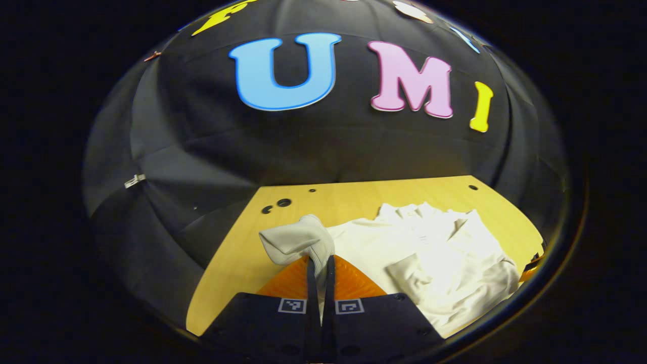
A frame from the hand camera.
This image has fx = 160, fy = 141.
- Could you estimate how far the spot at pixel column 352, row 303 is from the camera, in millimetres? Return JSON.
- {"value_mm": 65}
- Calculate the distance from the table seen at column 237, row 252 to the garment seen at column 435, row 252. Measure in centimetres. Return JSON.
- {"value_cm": 45.8}
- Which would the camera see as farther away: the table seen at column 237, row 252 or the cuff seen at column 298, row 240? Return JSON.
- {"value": "table"}
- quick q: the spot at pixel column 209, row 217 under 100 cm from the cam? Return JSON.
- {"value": true}
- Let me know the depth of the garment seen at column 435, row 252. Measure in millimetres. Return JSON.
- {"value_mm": 266}
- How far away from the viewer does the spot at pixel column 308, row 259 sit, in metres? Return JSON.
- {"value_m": 0.128}
